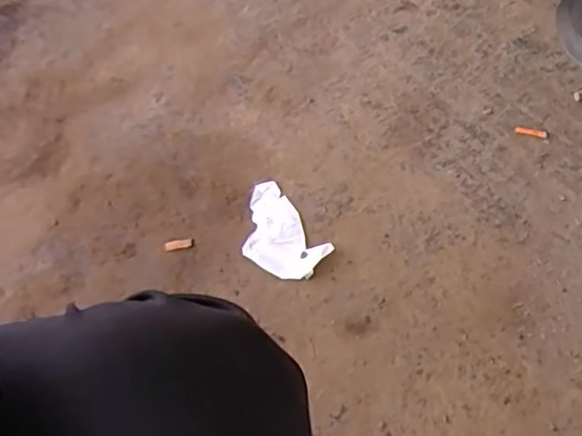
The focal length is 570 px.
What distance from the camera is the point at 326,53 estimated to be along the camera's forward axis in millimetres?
832

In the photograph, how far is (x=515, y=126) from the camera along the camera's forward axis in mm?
676

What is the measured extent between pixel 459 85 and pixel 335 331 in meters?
0.367

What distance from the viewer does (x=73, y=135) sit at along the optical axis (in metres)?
0.886

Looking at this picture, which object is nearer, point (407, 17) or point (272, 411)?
point (272, 411)

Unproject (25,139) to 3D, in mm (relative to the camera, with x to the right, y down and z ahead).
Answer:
(-362, -115, 895)

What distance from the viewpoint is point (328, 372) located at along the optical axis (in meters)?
0.606

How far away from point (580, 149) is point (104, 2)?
0.818 metres

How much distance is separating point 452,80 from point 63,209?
53.1 cm

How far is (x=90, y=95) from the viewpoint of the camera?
0.934m

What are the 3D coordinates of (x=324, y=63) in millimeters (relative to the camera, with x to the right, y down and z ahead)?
(50, -226, 819)

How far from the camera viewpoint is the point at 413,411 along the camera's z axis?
56.5 cm

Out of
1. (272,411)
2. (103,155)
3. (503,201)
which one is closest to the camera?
(272,411)

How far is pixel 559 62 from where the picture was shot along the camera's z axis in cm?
71.2

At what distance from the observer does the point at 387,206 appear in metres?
0.678

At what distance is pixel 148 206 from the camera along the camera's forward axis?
775 mm

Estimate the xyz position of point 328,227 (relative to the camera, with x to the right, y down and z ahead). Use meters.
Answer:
(0.047, 0.011, 0.687)

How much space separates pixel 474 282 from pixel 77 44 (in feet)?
2.384

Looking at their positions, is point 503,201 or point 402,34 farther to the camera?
point 402,34

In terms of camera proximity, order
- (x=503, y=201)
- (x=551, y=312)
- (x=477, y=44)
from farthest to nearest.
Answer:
(x=477, y=44) > (x=503, y=201) > (x=551, y=312)

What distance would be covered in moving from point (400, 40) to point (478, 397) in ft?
1.684

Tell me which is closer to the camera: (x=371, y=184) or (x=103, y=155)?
(x=371, y=184)

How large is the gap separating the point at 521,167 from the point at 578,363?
0.237 meters
